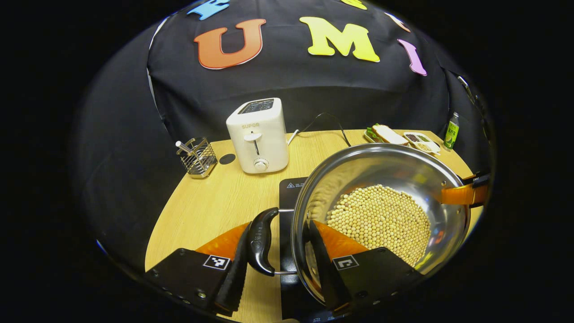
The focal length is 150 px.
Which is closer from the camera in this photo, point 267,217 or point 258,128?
point 267,217

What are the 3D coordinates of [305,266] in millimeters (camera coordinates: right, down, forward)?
(15, 88, 81)

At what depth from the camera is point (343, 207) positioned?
0.185 m

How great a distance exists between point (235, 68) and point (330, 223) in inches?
23.37

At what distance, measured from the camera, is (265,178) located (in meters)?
0.322

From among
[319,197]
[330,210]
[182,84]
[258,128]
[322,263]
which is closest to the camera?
[322,263]

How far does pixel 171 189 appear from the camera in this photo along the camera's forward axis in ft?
1.672

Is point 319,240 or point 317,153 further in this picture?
point 317,153

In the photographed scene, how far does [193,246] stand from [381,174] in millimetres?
357

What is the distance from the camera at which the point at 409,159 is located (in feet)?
0.558

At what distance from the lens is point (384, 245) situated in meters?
0.122

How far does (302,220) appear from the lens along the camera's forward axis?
11.8cm

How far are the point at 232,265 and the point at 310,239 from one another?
0.069 metres

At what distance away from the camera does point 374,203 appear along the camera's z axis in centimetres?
18.0

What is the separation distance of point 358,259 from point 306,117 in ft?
1.829

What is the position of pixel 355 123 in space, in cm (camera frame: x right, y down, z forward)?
(31.0, -20.7, 56.1)

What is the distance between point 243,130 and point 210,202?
0.612 ft

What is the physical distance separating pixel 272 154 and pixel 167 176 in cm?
55.0

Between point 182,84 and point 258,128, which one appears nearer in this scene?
point 258,128

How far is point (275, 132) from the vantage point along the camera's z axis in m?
0.278

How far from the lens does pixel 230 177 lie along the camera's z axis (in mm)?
333

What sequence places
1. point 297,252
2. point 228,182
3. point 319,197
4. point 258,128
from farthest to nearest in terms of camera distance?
1. point 228,182
2. point 258,128
3. point 319,197
4. point 297,252

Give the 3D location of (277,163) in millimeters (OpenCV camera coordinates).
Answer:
(-19, -3, 323)
